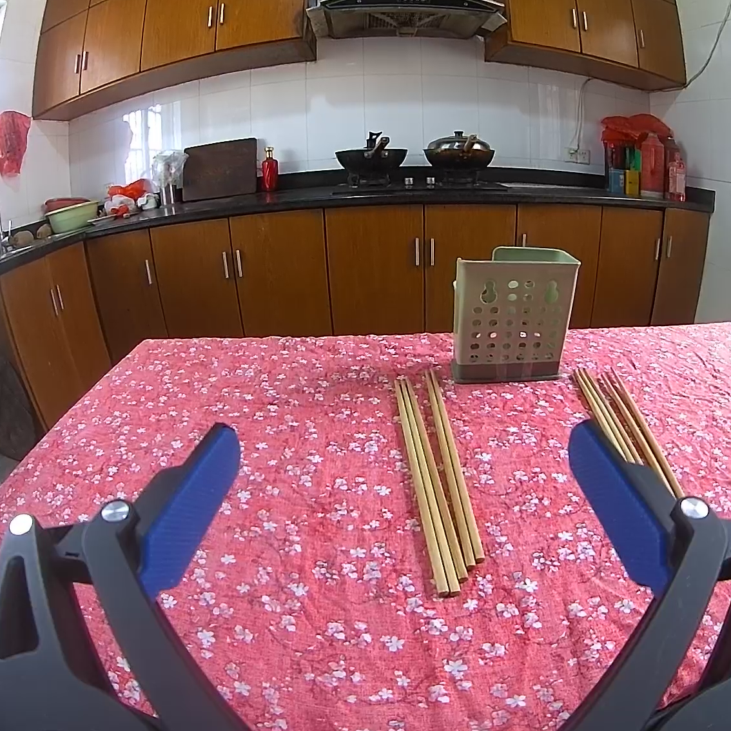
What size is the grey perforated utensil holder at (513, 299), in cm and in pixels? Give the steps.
Actual size ~ 15.6 cm
Edge pixels: (514, 380), (517, 247)
Apparent size = sqrt((517 - 514)**2 + (380 - 247)**2) = 133 px
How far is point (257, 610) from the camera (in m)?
0.182
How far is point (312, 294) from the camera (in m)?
1.552
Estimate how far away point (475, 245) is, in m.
1.551
